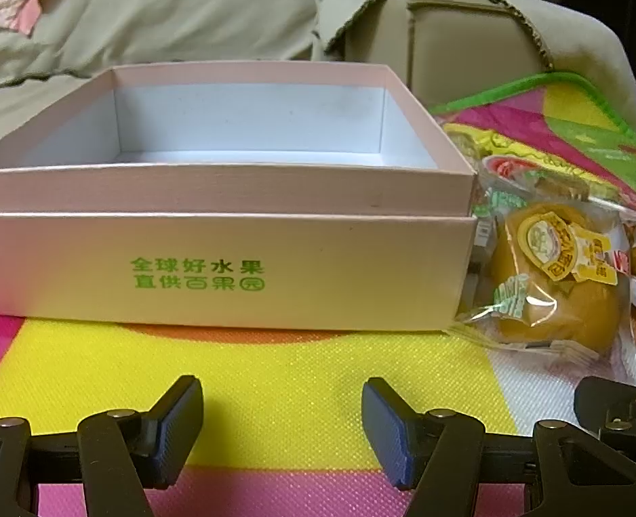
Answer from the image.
Relative to the surface at [554, 73], the surface at [18, 18] is further back by 0.41 metres.
Looking through the camera, the surface at [439, 37] is about 0.44 metres away.
Seen from the camera, the surface at [506, 94] lies at a depth of 0.47 metres.
The z-distance from the camera to the surface at [62, 35] is 0.91 metres.
The estimated depth of the surface at [123, 478] from the camera is 0.07 metres.
